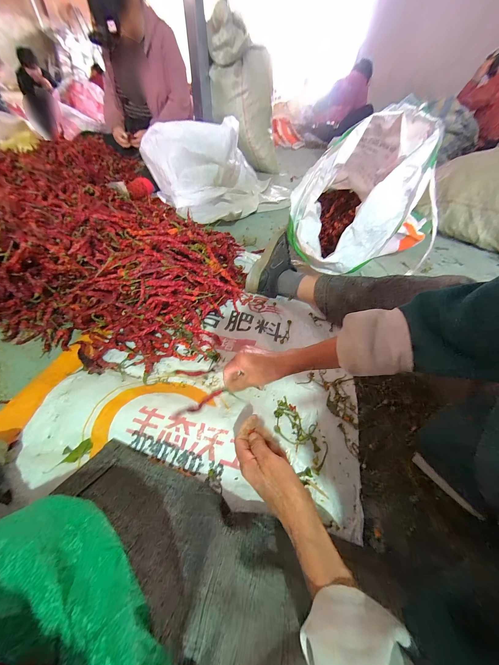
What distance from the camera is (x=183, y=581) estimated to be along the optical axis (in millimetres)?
228

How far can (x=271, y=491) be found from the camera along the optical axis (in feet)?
0.796

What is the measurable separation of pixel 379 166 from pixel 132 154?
1274 mm

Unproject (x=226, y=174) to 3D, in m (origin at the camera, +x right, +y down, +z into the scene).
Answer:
(-0.107, -0.739, 1.052)

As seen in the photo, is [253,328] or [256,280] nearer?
[253,328]

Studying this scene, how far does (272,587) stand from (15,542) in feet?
0.809

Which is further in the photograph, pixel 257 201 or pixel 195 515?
pixel 257 201

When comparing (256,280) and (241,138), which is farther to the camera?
(241,138)

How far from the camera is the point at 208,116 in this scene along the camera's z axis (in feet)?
4.617

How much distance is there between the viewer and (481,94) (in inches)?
56.87

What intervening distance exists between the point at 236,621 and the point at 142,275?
1.810 ft

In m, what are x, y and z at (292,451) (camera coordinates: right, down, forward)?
(0.066, 0.183, 0.353)

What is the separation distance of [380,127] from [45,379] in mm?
865

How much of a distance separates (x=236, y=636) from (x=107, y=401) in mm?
336

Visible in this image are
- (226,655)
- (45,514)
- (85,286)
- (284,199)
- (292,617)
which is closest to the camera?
(226,655)

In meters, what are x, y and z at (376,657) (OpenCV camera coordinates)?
(0.083, 0.214, 0.153)

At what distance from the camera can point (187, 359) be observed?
0.470m

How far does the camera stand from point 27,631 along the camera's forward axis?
19.2 cm

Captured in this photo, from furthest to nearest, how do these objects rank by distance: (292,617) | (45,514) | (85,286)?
(85,286)
(45,514)
(292,617)

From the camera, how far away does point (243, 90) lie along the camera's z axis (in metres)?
1.194

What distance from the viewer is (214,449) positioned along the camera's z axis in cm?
35.8

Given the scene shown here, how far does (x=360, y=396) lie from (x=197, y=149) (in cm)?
104.1

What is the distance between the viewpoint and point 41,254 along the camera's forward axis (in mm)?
557
